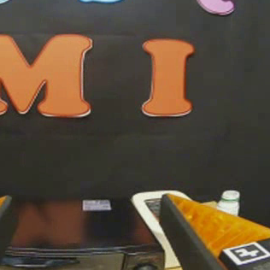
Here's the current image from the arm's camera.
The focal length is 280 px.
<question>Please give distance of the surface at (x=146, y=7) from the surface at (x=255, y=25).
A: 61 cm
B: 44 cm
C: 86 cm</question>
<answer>B</answer>
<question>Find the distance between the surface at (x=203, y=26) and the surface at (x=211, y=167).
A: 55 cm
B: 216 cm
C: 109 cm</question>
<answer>A</answer>
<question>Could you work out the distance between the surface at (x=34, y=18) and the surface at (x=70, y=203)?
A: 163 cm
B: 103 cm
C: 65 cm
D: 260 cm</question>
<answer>C</answer>
